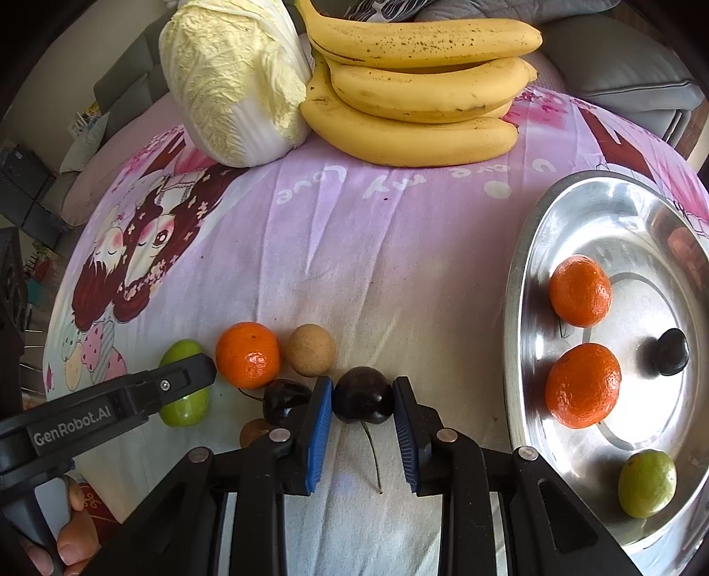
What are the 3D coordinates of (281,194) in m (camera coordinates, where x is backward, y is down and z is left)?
(-0.189, -0.090, 0.060)

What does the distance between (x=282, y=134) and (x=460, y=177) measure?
5.60 inches

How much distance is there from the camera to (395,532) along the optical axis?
0.10 metres

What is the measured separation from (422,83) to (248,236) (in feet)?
0.54

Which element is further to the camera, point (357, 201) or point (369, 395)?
point (357, 201)

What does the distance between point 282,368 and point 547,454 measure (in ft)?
0.49

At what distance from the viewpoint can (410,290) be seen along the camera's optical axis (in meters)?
0.14

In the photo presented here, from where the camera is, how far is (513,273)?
4.15 inches

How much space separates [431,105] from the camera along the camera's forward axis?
13.3 centimetres

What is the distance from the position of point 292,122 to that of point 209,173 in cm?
12.6

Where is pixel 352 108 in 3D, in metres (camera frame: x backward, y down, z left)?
(-0.157, -0.148, 0.006)

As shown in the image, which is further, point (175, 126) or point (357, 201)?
point (175, 126)

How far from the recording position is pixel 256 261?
17.3 centimetres

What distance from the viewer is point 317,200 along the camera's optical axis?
179 mm

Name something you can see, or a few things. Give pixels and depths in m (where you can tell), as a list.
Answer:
- small brown fruit (255, 432)
- tangerine (248, 355): 0.126 m
- tan round fruit (311, 350): 0.130 m
- bananas (421, 89): 0.128 m
- napa cabbage (231, 80)
- dark cherry (364, 401): 0.112 m

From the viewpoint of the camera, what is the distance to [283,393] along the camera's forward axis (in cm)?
12.4

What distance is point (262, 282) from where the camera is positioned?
16.6 cm

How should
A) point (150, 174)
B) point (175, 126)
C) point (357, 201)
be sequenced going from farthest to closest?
1. point (175, 126)
2. point (150, 174)
3. point (357, 201)
